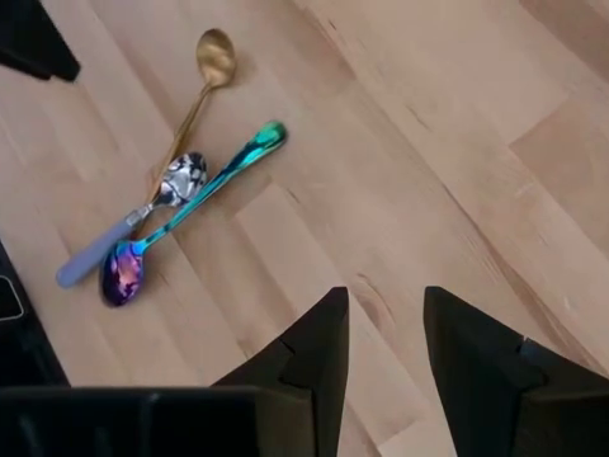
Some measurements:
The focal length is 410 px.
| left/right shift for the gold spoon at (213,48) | Left: 11.4 cm |
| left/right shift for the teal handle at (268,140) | Left: 7.2 cm |
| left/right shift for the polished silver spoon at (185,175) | Left: 13.5 cm |
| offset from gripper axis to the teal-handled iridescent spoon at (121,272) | Left: 18.7 cm, down: 8.2 cm |
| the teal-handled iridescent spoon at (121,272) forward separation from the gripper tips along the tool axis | 18.3 cm |
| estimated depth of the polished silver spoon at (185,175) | 30.3 cm |
